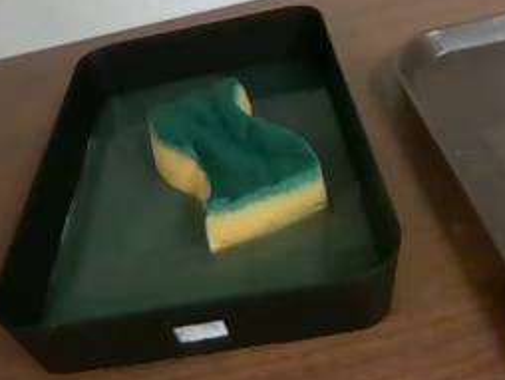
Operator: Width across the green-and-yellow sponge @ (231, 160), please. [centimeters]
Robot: 8.0 centimeters.
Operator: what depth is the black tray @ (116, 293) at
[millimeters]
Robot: 331 millimeters.
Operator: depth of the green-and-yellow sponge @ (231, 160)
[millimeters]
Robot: 358 millimeters.
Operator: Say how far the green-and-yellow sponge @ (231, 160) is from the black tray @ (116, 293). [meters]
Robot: 0.093 meters.
